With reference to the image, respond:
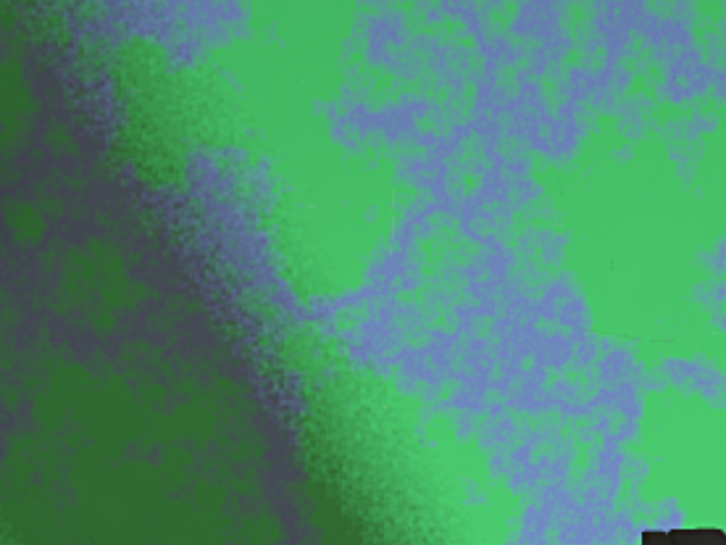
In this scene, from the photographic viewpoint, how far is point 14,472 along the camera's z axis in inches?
17.32

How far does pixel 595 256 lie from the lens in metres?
0.431

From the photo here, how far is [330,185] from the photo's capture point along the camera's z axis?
428 millimetres

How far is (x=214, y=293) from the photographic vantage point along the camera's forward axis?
432 mm

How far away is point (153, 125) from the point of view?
1.394 feet

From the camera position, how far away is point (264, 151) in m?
0.426
